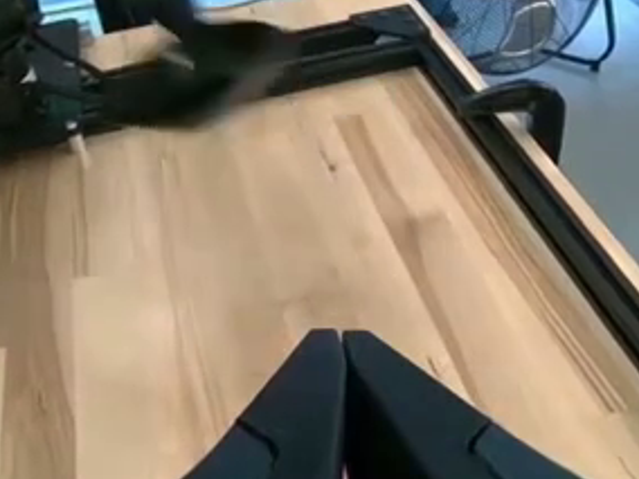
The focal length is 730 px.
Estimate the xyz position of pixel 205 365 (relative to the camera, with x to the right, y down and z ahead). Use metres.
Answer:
(-0.070, 0.077, 0.444)

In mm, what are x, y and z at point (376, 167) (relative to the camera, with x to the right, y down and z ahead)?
(44, -56, 571)

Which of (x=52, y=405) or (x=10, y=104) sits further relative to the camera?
(x=10, y=104)

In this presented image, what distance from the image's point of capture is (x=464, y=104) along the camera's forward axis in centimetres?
58.2

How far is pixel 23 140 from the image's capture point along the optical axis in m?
0.599

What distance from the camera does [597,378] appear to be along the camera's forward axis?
0.420m

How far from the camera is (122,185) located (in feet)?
1.893

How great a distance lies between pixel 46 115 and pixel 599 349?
0.468 meters

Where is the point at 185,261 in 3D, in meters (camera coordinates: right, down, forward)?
(-0.095, 0.016, 0.511)

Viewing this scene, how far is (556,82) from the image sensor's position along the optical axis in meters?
2.219

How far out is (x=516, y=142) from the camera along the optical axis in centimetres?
56.0

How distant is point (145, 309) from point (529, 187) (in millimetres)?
281

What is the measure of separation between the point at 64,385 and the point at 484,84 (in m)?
0.405

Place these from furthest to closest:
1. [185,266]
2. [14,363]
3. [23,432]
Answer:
[185,266] → [14,363] → [23,432]

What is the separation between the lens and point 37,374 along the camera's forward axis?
44.6 cm

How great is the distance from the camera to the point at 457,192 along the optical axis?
0.543 m

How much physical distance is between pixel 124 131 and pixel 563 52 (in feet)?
6.409

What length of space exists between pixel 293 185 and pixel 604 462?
0.290m

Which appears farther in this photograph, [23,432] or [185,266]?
[185,266]

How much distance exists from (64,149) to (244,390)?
308 mm

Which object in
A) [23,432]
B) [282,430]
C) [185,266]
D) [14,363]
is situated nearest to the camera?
[282,430]

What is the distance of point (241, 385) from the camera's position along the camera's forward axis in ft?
1.416

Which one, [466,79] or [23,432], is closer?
[23,432]
